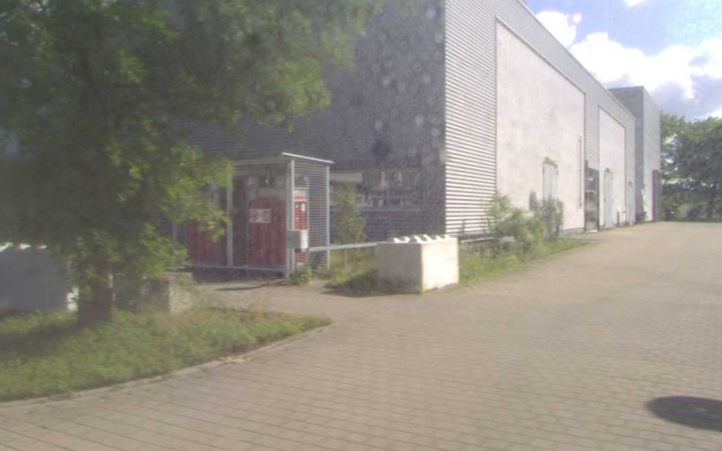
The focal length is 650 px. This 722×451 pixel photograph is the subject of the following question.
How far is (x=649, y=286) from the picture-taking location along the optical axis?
474 inches

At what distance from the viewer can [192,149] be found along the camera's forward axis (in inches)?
317

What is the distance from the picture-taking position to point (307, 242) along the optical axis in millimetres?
11407

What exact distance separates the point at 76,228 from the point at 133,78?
6.89 feet

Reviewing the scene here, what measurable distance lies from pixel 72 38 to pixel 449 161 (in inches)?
544

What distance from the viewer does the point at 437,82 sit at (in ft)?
58.2

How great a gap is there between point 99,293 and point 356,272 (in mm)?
6086

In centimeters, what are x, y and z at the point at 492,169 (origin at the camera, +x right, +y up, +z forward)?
(426, 177, 2141)

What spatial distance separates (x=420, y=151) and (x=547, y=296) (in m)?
8.34

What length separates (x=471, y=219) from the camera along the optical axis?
19.5 metres

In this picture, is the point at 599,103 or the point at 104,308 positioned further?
the point at 599,103

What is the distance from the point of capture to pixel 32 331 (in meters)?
6.81

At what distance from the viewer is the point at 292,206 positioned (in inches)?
478

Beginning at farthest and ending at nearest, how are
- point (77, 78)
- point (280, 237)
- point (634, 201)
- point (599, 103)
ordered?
point (634, 201), point (599, 103), point (280, 237), point (77, 78)

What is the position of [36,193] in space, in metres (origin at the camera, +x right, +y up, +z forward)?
(-2.99, 0.28, 5.86)

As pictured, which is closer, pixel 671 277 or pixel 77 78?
pixel 77 78

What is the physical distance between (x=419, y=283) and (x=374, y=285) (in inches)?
28.5

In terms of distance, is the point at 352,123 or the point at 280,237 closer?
the point at 280,237

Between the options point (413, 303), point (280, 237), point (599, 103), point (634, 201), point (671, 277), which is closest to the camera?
point (413, 303)

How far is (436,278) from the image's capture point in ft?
35.4

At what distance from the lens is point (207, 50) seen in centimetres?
616

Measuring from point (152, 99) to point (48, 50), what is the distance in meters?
1.53

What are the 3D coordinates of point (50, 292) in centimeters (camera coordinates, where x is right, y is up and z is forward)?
(-425, -88, 874)
